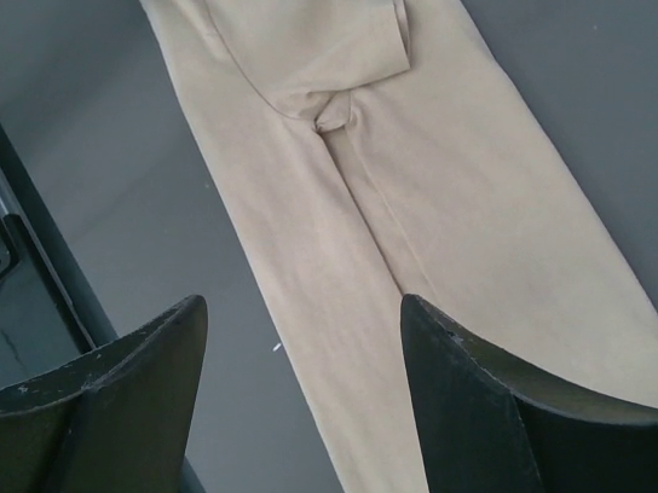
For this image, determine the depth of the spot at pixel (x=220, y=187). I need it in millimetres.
The camera is 374 mm from the spot at pixel (x=220, y=187).

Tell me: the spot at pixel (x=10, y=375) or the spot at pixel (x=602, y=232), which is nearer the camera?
Closer: the spot at pixel (x=602, y=232)

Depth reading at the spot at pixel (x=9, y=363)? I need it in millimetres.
The camera is 427 mm from the spot at pixel (x=9, y=363).

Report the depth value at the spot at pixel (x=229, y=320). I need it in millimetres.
It's 377 mm away.

